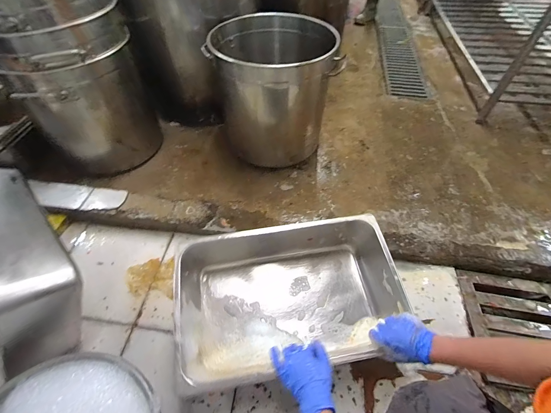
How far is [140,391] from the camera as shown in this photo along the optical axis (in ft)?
1.666

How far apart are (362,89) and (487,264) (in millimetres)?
1014

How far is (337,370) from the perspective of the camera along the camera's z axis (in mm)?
667

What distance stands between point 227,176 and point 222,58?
39.3 centimetres

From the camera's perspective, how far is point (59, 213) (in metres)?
0.874

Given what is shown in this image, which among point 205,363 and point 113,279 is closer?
point 205,363

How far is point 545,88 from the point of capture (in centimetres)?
128.9

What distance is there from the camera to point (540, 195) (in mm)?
975

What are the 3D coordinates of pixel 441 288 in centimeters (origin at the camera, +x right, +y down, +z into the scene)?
(49.3, 24.4, 79.7)

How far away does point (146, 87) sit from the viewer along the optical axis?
100.5 cm

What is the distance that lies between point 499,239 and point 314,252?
1.959ft

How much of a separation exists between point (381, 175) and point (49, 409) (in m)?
1.074

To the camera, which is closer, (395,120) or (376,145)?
(376,145)

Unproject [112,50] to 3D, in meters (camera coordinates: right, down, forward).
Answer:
(-0.510, -0.487, 0.838)

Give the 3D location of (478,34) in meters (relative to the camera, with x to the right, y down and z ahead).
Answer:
(1.321, -1.120, 1.747)

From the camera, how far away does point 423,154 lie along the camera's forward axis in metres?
1.088

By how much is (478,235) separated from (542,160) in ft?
1.855

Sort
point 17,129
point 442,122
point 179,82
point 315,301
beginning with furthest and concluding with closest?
point 442,122
point 179,82
point 17,129
point 315,301

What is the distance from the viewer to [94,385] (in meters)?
0.492

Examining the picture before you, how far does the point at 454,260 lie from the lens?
82.2cm

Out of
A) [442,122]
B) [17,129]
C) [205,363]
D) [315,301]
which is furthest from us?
[442,122]

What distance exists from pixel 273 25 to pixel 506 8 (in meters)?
2.005

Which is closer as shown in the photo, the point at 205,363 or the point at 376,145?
the point at 205,363
